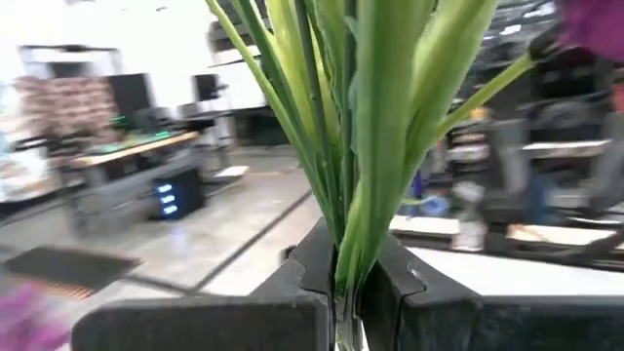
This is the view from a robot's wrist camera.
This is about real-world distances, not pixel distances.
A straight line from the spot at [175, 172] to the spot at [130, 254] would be 1.01 m long.
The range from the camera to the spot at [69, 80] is 3.46 m.
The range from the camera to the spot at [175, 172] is 3.47 m.
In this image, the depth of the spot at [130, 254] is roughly 2.81 m.
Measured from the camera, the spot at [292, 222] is 3.09 m away.
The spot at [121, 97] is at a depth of 3.85 m.
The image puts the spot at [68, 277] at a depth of 2.54 m.
